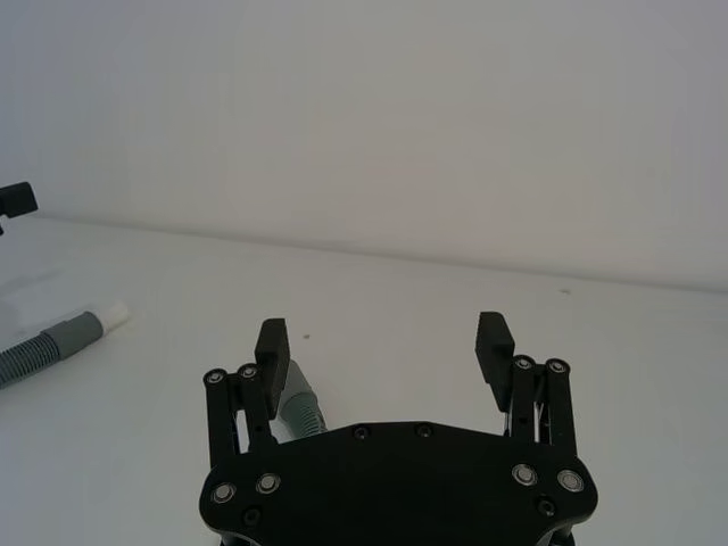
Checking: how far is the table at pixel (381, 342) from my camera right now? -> Around 36.3 centimetres.
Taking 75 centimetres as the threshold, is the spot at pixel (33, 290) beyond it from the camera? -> No.
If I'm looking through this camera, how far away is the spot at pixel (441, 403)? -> Around 30.9 centimetres.
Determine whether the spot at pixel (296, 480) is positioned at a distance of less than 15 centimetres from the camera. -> Yes.
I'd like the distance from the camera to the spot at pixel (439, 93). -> Around 37.3 centimetres.
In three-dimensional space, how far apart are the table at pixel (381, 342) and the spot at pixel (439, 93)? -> Around 21.3 centimetres.
